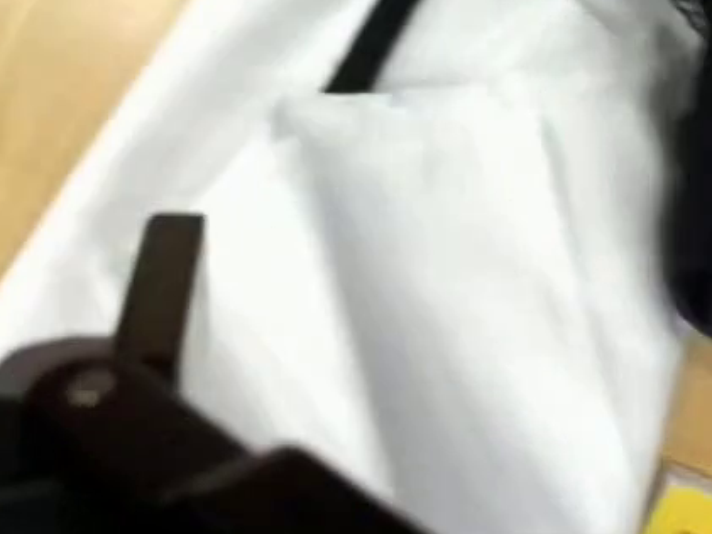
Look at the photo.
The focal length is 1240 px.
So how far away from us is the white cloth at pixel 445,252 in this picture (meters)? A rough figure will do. 0.37
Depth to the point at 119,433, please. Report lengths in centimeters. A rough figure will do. 11
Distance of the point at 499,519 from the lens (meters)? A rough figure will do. 0.37
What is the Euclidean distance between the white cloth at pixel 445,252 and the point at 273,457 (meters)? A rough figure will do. 0.27
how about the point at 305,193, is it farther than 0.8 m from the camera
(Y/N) N
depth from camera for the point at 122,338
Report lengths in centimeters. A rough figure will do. 13
